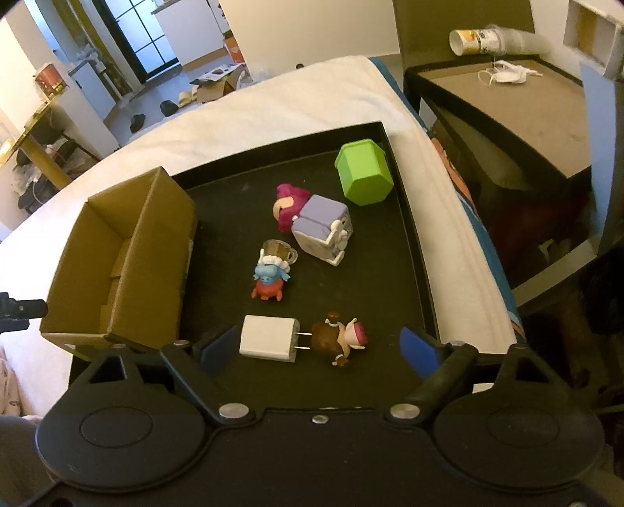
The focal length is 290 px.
Question: I want to know how far the green block seen at (363, 171) is from the camera.
Answer: 268 mm

Question: Of the dark side table seen at (506, 101) and the white charger seen at (269, 338), which sits deeper in the scene?
Answer: the dark side table

Question: What's the depth to the black tray seen at (374, 257)?
Answer: 268 mm

Question: which of pixel (236, 125) and the purple-white toy seen at (321, 228) does the camera see from farther away
Answer: pixel (236, 125)

Question: ok so pixel (231, 160) and pixel (224, 22), which one is further away from the camera in this shot
Answer: pixel (224, 22)

